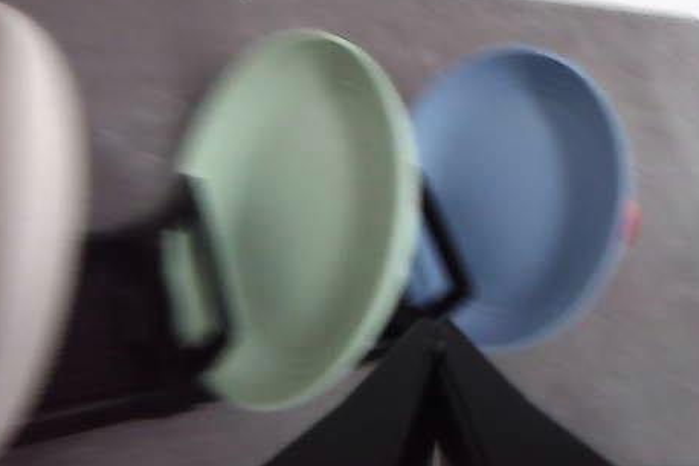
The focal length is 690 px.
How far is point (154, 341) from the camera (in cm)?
40.0
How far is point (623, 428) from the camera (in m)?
0.531
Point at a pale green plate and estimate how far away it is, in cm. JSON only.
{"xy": [298, 150], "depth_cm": 40.9}
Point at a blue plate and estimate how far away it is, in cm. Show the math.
Position in the image: (522, 145)
Opposite edges: (501, 48), (559, 328)
Size in the image = sqrt((559 - 501)^2 + (328 - 48)^2) = 286 px
Actual size: about 18.7 cm
Distance = focal length * actual size / size in the image = 690 * 18.7 / 286 = 45.1 cm
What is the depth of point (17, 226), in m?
0.224
